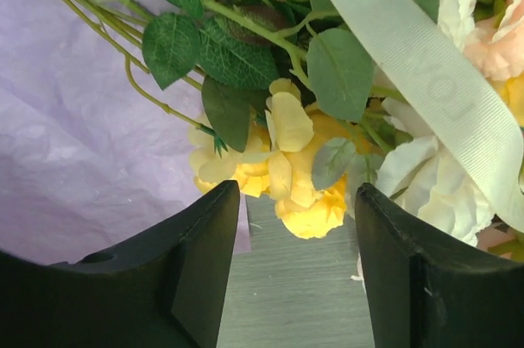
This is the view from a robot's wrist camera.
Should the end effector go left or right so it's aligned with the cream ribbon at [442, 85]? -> From what I can see, right.
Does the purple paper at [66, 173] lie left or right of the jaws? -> Left.
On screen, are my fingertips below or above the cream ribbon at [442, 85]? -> The fingertips appear below the cream ribbon at [442, 85] in the picture.
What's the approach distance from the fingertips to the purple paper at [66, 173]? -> 7.5 centimeters in the pointing direction.
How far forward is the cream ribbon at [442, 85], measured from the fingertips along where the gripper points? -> About 1.5 centimeters along the axis.
